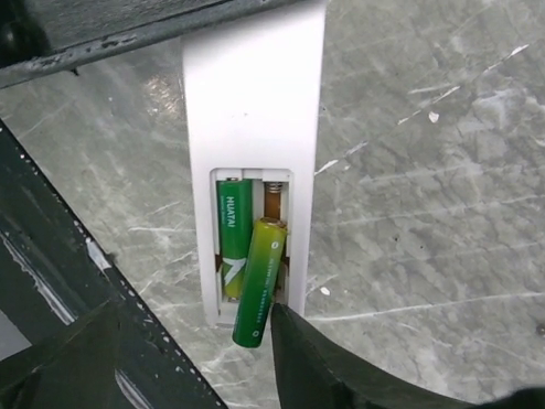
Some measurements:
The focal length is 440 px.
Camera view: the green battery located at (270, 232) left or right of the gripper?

right

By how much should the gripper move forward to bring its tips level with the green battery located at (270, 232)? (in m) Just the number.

0.007

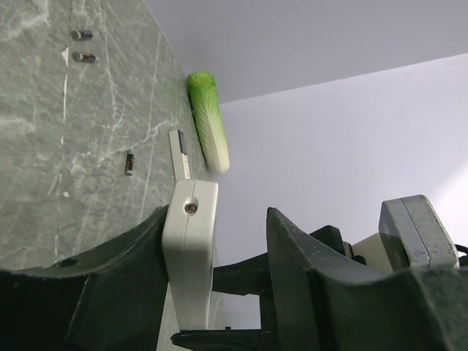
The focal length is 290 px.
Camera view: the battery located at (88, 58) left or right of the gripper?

left

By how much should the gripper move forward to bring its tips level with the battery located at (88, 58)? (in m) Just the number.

0.257

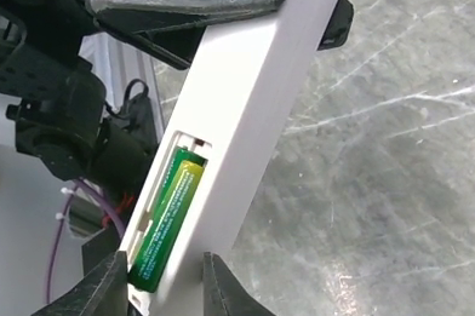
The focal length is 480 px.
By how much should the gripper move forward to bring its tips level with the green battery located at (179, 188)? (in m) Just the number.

0.019

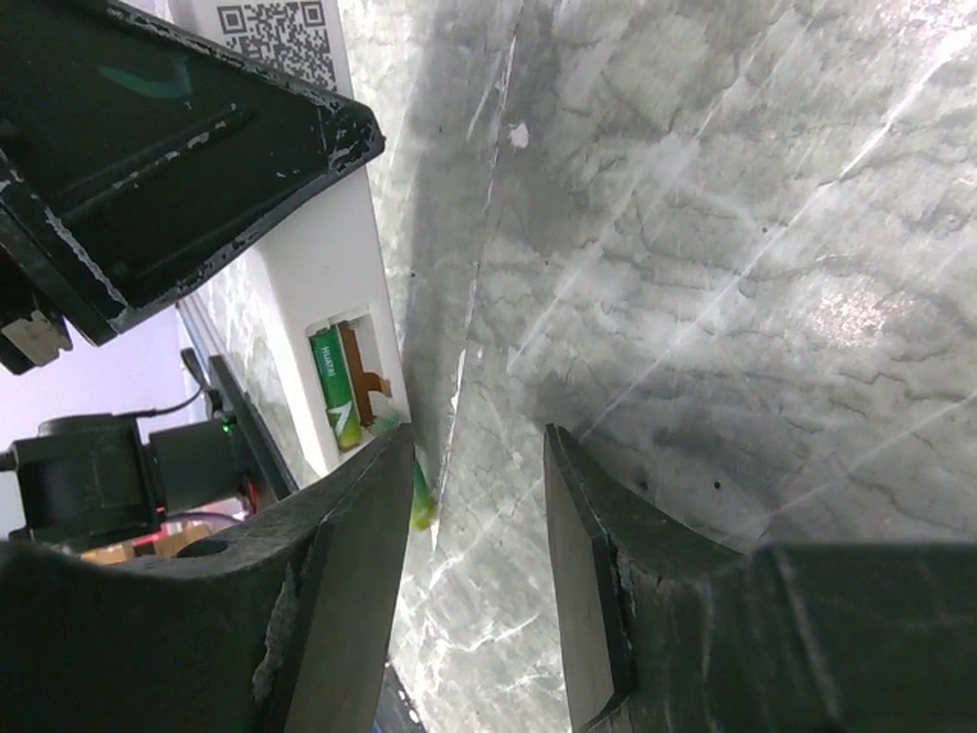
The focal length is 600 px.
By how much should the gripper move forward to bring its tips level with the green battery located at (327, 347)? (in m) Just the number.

0.039

